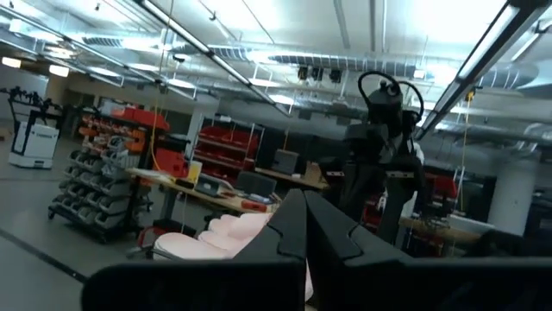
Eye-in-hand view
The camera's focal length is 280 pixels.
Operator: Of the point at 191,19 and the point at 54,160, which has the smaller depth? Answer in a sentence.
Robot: Of the point at 191,19 and the point at 54,160, the one in front from the camera's view is the point at 191,19.
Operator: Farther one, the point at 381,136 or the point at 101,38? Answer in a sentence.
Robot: Of the point at 381,136 and the point at 101,38, the one with the larger depth is the point at 101,38.
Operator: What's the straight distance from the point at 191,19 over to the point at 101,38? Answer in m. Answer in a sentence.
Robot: A straight line from the point at 191,19 to the point at 101,38 would be 1.98 meters long.
